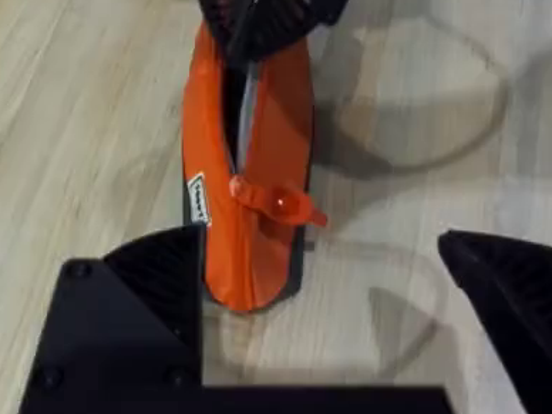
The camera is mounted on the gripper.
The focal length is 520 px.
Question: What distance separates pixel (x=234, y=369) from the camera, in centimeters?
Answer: About 33.5cm.

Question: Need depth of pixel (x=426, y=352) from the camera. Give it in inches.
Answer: About 13.4in.

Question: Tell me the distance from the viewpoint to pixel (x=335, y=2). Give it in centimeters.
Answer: About 25.6cm.

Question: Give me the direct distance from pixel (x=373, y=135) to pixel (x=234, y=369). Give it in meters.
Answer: About 0.196m.

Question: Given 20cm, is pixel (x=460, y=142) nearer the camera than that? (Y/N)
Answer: N.

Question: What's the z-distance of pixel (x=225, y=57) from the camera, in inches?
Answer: About 11.4in.

